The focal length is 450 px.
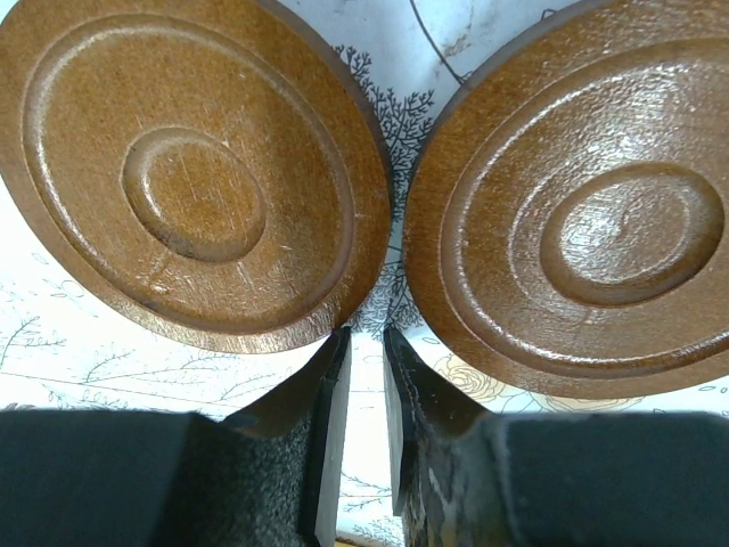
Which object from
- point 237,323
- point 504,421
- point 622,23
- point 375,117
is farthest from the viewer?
point 237,323

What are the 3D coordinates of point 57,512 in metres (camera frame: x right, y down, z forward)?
(-0.020, 0.015, 0.029)

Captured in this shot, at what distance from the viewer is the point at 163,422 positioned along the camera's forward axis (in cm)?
3.3

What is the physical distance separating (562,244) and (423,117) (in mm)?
47

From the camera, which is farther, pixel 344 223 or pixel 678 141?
pixel 344 223

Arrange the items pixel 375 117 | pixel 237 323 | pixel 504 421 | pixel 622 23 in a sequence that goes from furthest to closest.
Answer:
pixel 237 323
pixel 375 117
pixel 622 23
pixel 504 421

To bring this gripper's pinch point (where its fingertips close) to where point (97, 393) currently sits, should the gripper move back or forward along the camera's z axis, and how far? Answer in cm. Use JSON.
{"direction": "forward", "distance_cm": 5.0}

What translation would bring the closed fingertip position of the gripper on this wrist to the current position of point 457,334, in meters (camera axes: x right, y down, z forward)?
(0.026, -0.003, -0.021)

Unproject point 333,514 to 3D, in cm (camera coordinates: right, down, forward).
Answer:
(-0.7, 4.5, 8.5)

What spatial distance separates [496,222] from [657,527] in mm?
87

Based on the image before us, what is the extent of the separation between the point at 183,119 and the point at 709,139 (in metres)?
0.117

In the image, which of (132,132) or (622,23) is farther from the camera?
(132,132)

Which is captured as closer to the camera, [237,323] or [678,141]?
[678,141]

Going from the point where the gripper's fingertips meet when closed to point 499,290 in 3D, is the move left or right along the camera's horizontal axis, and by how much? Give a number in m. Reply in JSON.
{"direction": "right", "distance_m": 0.036}

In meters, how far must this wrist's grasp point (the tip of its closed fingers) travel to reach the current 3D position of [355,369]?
0.020

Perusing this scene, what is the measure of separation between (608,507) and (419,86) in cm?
9.4

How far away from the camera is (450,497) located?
1.75 inches

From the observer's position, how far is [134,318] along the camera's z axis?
0.508 feet

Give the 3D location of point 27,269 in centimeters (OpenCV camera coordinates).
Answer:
(-12.2, -0.3, 15.8)

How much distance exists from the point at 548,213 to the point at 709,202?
3.4 centimetres

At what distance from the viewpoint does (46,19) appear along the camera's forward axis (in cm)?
9.8

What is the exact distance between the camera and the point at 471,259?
0.115 m

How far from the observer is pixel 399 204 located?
0.397 ft

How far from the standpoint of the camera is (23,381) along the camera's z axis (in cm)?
20.2

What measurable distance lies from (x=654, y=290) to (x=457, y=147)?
0.214 feet

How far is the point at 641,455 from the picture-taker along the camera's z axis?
0.031m

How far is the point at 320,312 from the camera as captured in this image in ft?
0.459
